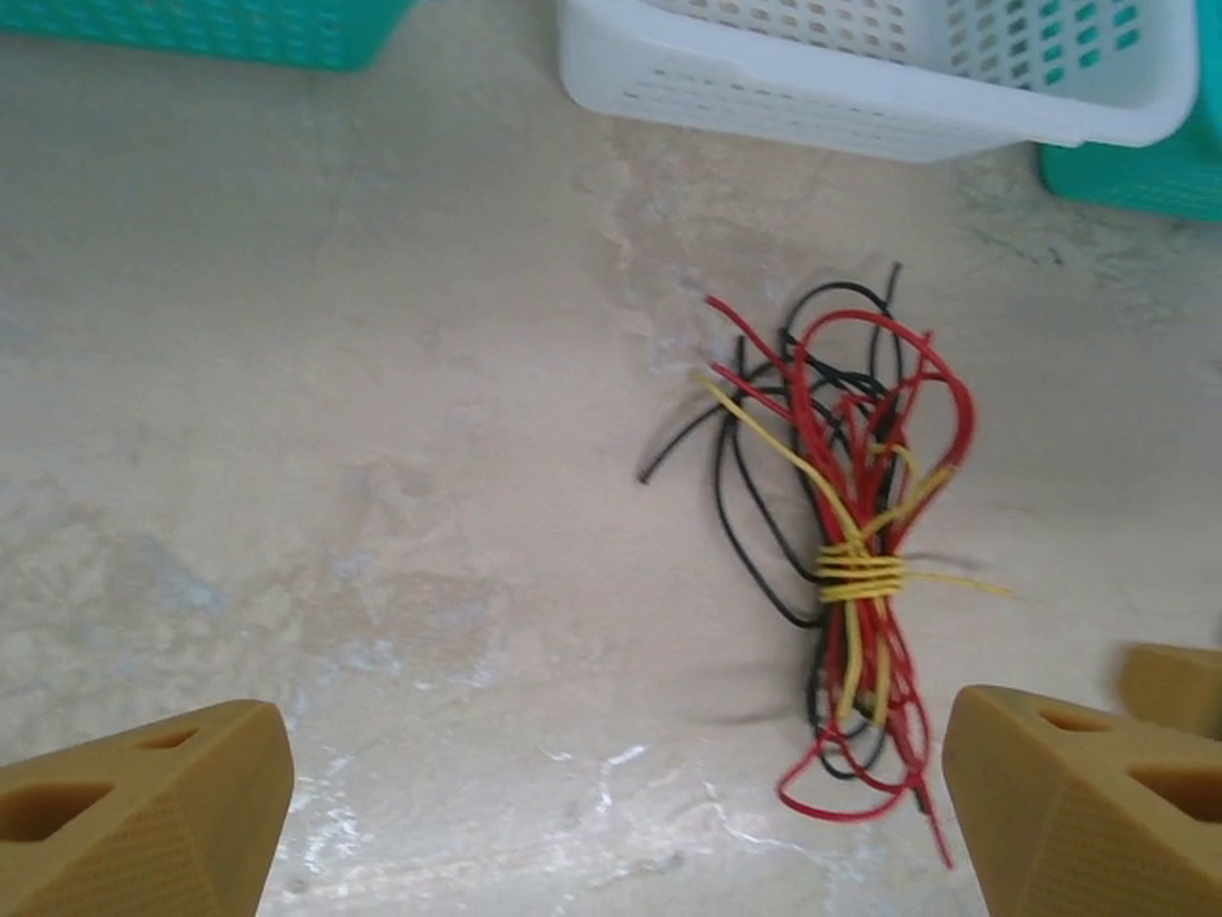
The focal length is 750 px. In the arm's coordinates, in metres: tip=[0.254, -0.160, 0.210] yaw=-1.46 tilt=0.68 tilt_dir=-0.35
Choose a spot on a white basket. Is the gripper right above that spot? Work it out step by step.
White basket: at (919, 81)
Going straight down, the gripper lands at: (426, 615)
Gap right in the image: about 0.137 m
Gap up in the image: about 0.176 m
Image right, in the arm's axes = (cos(yaw), sin(yaw)) = (cos(-1.46), sin(-1.46)) = (0.111, -0.994)
Image up, in the arm's axes = (-sin(yaw), cos(yaw)) = (0.994, 0.111)
Move = gap right * image right + gap up * image up = 0.137 * (0.111, -0.994) + 0.176 * (0.994, 0.111) = (0.190, -0.117) m
Target = tip + move = (0.254, -0.160) + (0.190, -0.117) = (0.444, -0.277) m
Length of the move = sqrt(0.190^2 + (-0.117)^2) = 0.223 m
Lined up (within 0.02 m)? 0.223 >= 0.02, so no
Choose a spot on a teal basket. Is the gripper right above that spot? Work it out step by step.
Teal basket: at (298, 33)
Going straight down, the gripper lands at: (426, 615)
Gap right in the image: about -0.056 m
Gap up in the image: about 0.188 m
Image right, in the arm's axes = (cos(yaw), sin(yaw)) = (cos(-1.46), sin(-1.46)) = (0.111, -0.994)
Image up, in the arm's axes = (-sin(yaw), cos(yaw)) = (0.994, 0.111)
Move = gap right * image right + gap up * image up = -0.056 * (0.111, -0.994) + 0.188 * (0.994, 0.111) = (0.181, 0.077) m
Target = tip + move = (0.254, -0.160) + (0.181, 0.077) = (0.435, -0.083) m
Length of the move = sqrt(0.181^2 + 0.077^2) = 0.197 m
Lined up (within 0.02 m)? 0.197 >= 0.02, so no
